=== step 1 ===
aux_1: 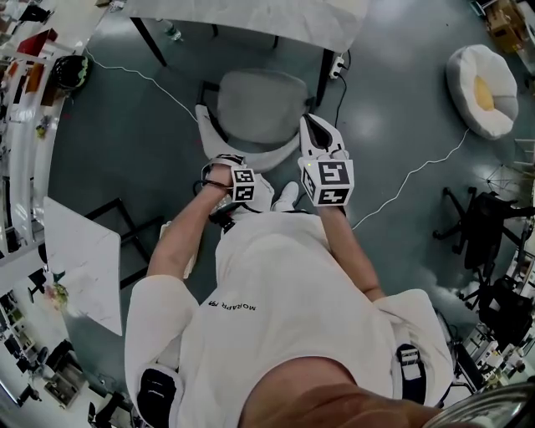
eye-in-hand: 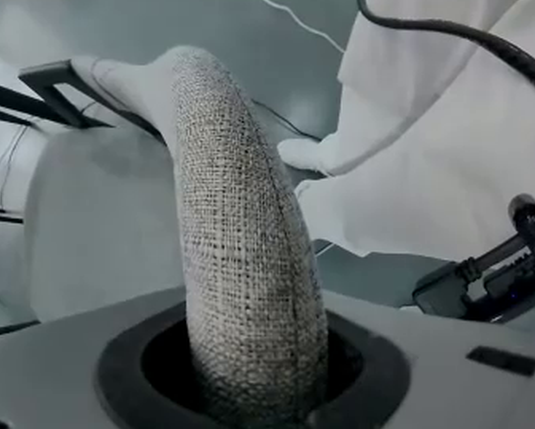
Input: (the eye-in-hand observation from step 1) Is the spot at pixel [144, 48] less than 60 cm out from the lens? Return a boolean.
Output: False
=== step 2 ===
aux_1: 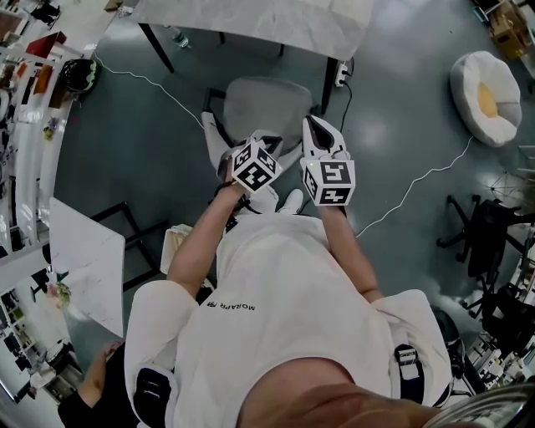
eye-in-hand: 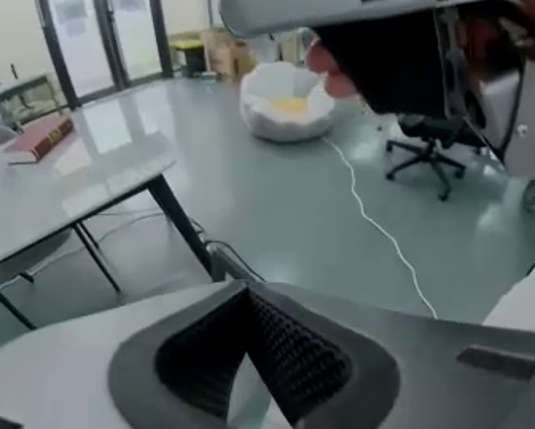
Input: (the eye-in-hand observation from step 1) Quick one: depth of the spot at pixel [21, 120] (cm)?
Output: 74.8
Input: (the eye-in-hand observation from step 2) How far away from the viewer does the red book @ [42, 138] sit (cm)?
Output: 54.7
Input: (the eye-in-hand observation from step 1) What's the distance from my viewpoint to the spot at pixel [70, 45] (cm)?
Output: 82.2
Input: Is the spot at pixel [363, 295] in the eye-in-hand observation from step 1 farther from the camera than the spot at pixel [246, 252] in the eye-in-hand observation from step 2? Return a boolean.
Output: False
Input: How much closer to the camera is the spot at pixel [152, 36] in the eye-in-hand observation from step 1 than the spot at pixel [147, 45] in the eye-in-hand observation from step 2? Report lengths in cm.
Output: 200.5
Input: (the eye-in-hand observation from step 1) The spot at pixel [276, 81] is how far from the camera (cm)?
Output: 83.4
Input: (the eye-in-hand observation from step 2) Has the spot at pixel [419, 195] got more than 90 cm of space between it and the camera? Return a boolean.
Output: True
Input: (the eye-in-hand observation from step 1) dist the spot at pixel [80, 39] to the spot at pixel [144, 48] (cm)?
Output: 45.8
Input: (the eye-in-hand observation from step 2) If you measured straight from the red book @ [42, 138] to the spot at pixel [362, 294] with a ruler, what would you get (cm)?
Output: 138.4
